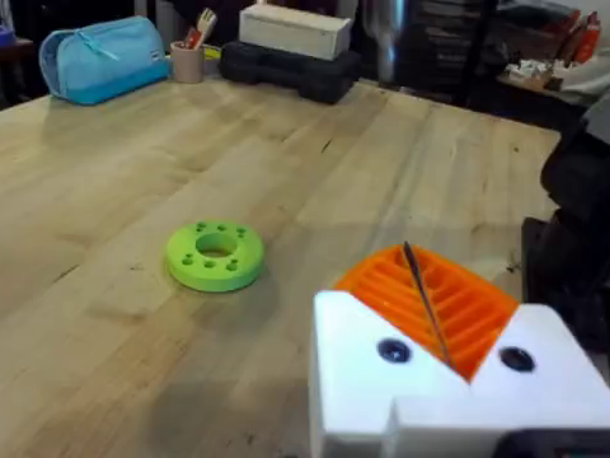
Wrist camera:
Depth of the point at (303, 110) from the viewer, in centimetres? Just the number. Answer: 80.0
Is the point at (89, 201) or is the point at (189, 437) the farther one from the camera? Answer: point at (89, 201)
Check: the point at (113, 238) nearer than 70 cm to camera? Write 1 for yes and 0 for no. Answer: 1
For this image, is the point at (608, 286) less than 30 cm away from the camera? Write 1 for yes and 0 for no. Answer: 0
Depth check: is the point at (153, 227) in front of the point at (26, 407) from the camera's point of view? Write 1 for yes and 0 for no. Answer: 0
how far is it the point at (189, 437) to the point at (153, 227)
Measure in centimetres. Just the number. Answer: 23.7
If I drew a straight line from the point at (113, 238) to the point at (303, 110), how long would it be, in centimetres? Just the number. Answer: 45.1
